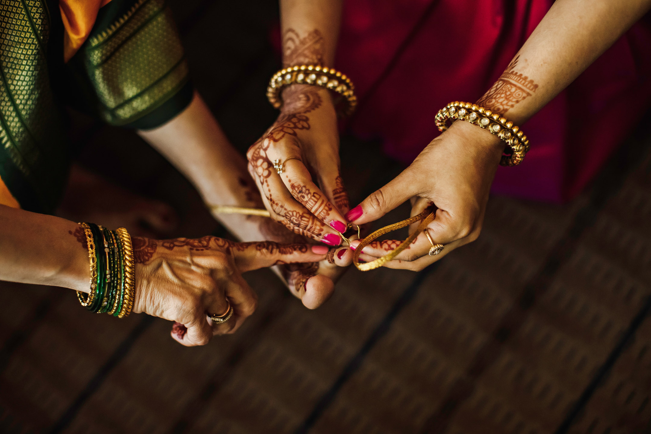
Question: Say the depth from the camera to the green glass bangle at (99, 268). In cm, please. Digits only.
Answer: 34.6

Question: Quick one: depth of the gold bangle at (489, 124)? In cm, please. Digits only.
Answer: 37.0

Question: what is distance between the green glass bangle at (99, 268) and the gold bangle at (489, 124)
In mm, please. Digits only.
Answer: 295

